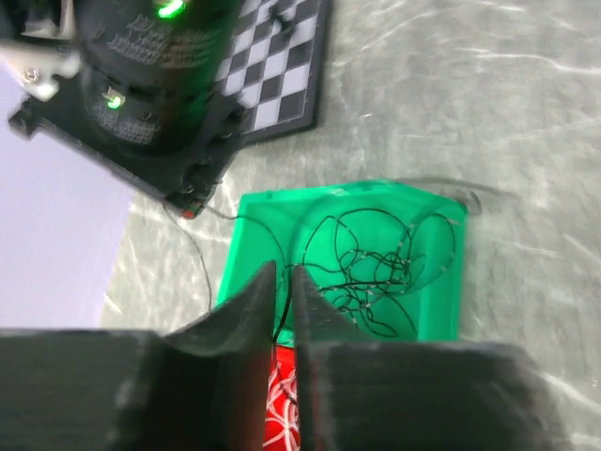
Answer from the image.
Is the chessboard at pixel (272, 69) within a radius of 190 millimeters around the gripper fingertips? No
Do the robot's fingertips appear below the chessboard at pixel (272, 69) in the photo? Yes
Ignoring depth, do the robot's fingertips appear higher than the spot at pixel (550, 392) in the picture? Yes
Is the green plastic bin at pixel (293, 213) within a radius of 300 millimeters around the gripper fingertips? Yes
